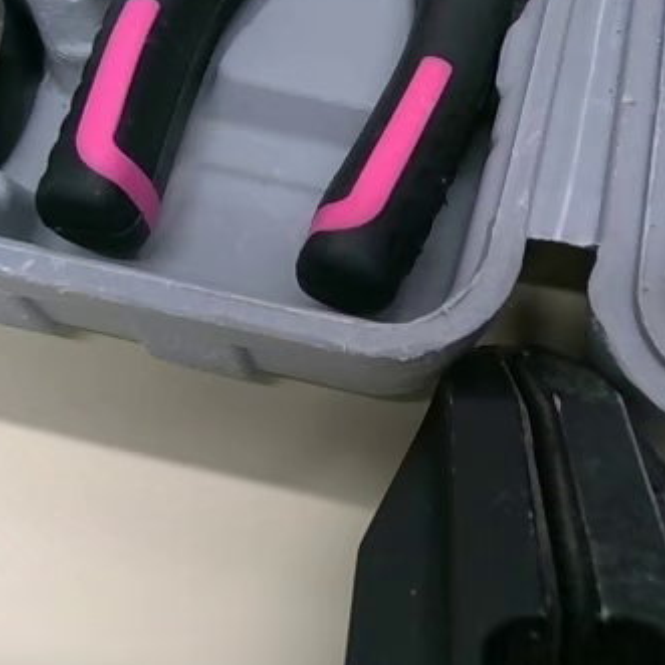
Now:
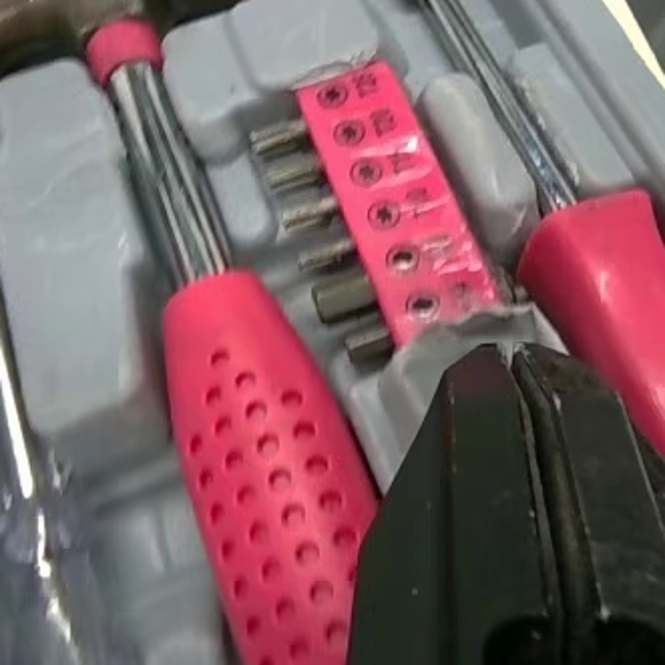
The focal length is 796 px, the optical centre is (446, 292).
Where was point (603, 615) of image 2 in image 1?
on the gripper
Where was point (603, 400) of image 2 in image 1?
on the gripper
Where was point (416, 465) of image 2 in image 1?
on the gripper
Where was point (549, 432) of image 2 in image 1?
on the gripper
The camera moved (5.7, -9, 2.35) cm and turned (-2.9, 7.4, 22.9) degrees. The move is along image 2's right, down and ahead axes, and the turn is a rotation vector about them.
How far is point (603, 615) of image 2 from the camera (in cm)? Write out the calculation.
Match in image 1: it moves with the camera, so can't triangulate
Depth ~ 5.6 cm
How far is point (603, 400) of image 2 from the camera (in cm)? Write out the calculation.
Match in image 1: it moves with the camera, so can't triangulate
Depth ~ 8.0 cm
